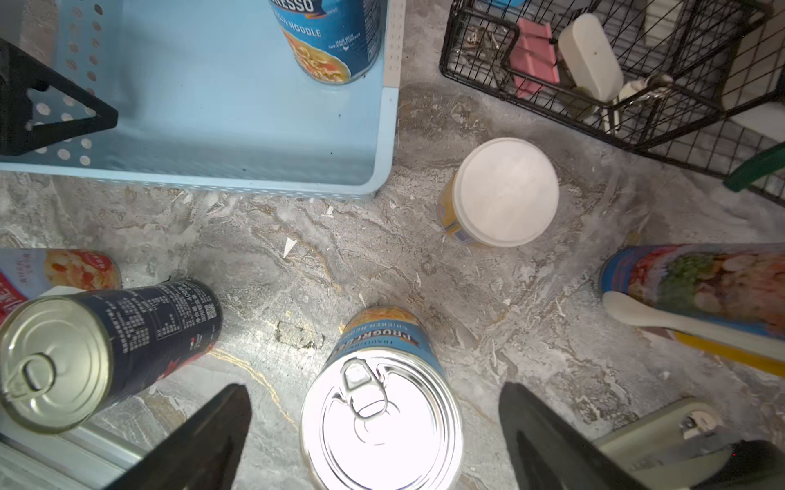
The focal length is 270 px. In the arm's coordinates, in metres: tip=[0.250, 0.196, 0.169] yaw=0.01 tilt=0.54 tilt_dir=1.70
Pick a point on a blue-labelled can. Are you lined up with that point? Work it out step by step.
Blue-labelled can: at (380, 407)
Spot straight below the gripper: (388, 353)
Offset right in the picture ≈ -0.003 m
Offset up in the picture ≈ -0.025 m
Picture right, in the arm's axes = (cos(yaw), sin(yaw)) = (cos(0.01), sin(0.01)) = (1.000, 0.010)
Picture up, in the arm's axes = (-sin(yaw), cos(yaw)) = (-0.010, 1.000)
Move = offset right · picture right + offset up · picture up = -0.003 · (1.000, 0.010) + (-0.025) · (-0.010, 1.000) = (-0.003, -0.025) m
Target = tip + move = (0.250, 0.196) + (-0.003, -0.025) = (0.247, 0.171) m
Distance to move = √((-0.003)² + (-0.025)²) = 0.025 m
Lined up (within 0.02 m)? 0.025 ≥ 0.02, so no
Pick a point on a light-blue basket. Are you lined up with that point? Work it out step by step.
Light-blue basket: at (230, 121)
Spot straight below the gripper: (388, 353)
Offset right in the picture ≈ -0.158 m
Offset up in the picture ≈ 0.173 m
Picture right, in the arm's axes = (cos(yaw), sin(yaw)) = (cos(0.01), sin(0.01)) = (1.000, 0.010)
Picture up, in the arm's axes = (-sin(yaw), cos(yaw)) = (-0.010, 1.000)
Move = offset right · picture right + offset up · picture up = -0.158 · (1.000, 0.010) + 0.173 · (-0.010, 1.000) = (-0.160, 0.171) m
Target = tip + move = (0.250, 0.196) + (-0.160, 0.171) = (0.090, 0.367) m
Distance to move = √((-0.160)² + 0.171²) = 0.234 m
Lined up (within 0.02 m)? 0.234 ≥ 0.02, so no
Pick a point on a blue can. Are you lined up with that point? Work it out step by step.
Blue can: at (331, 29)
Spot straight below the gripper: (388, 353)
Offset right in the picture ≈ -0.042 m
Offset up in the picture ≈ 0.197 m
Picture right, in the arm's axes = (cos(yaw), sin(yaw)) = (cos(0.01), sin(0.01)) = (1.000, 0.010)
Picture up, in the arm's axes = (-sin(yaw), cos(yaw)) = (-0.010, 1.000)
Move = offset right · picture right + offset up · picture up = -0.042 · (1.000, 0.010) + 0.197 · (-0.010, 1.000) = (-0.044, 0.197) m
Target = tip + move = (0.250, 0.196) + (-0.044, 0.197) = (0.206, 0.393) m
Distance to move = √((-0.044)² + 0.197²) = 0.202 m
Lined up (within 0.02 m)? 0.202 ≥ 0.02, so no
